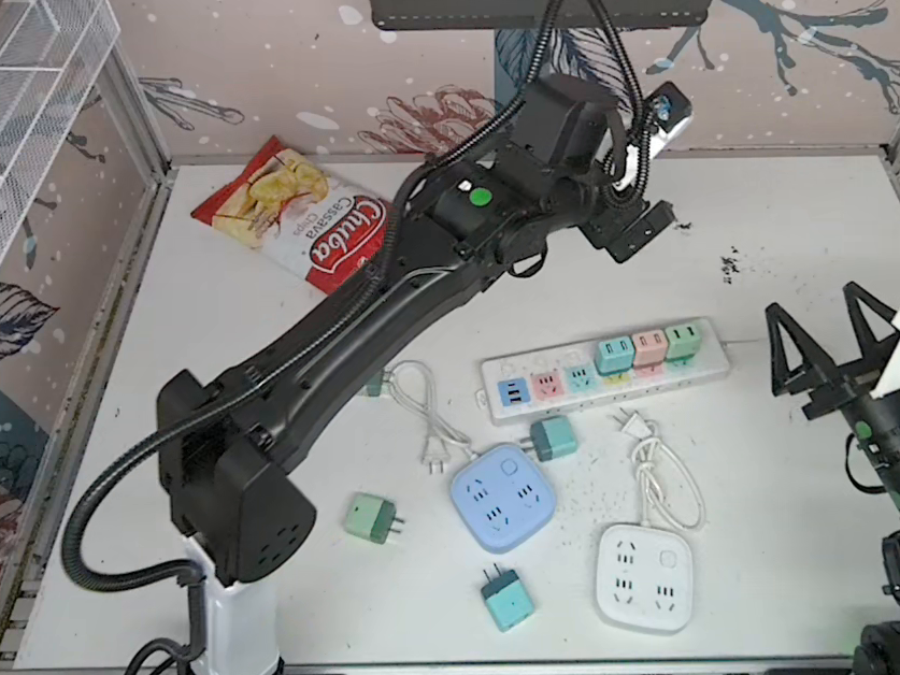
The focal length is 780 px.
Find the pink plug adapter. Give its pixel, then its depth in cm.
(651, 346), 93.6 cm
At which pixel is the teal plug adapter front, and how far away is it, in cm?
(510, 604), 79.8 cm
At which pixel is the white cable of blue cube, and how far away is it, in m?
(429, 417), 0.948 m
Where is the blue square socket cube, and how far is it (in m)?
(504, 498), 0.863 m
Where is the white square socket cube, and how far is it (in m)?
(646, 573), 0.810 m
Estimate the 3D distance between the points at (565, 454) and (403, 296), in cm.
48.8
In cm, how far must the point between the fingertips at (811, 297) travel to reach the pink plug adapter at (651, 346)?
24.8
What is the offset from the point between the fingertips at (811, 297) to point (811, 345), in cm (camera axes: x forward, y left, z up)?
-6.9, 2.8, -3.4
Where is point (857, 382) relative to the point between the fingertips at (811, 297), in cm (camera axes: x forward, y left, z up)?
-8.4, -0.3, -6.2
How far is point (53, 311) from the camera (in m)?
1.012
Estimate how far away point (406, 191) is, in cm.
55.7
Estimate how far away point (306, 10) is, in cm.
108.9
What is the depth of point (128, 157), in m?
1.221
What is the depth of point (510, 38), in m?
1.121
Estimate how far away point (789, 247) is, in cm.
111.5
